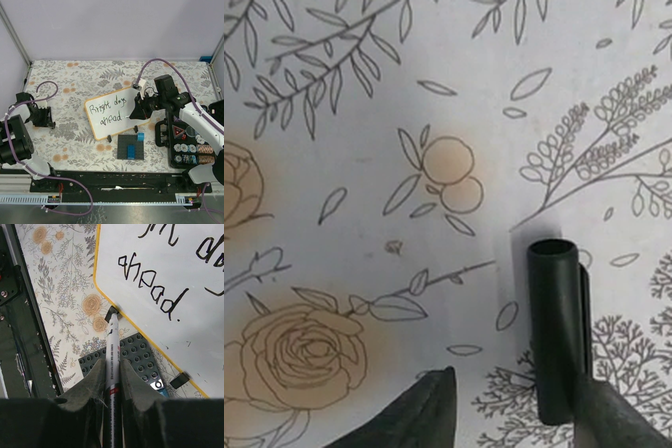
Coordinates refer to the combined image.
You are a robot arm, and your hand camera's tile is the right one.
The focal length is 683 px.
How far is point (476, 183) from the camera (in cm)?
13.8
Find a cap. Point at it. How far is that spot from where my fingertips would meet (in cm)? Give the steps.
Where the fingertips would meet: pixel (508, 395), depth ≈ 14.9 cm
Cap: pixel (558, 318), depth ≈ 14.7 cm
Forward = object depth - fingertip depth = 14.7 - 14.9 = -0.2 cm
Right of the fingertips ≈ 1.1 cm
Down from the fingertips ≈ -1.7 cm
Straight-line distance = sqrt(forward^2 + right^2 + down^2) = sqrt((-0.2)^2 + 1.1^2 + (-1.7)^2) = 2.0 cm
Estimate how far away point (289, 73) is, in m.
0.122
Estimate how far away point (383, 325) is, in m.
0.147
